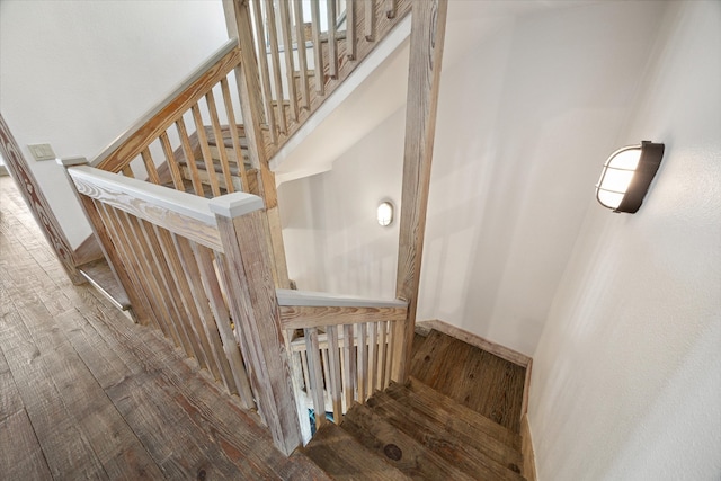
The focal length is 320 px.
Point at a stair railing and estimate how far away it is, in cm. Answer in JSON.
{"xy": [199, 283], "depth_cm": 124.8}
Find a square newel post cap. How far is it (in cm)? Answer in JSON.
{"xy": [236, 204], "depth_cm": 87.9}
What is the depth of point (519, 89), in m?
2.225
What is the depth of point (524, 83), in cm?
219.9
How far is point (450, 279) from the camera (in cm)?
314.6
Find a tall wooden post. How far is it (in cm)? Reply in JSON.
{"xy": [257, 312], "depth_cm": 104.7}
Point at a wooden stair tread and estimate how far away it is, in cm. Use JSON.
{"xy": [451, 413], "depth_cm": 225.9}
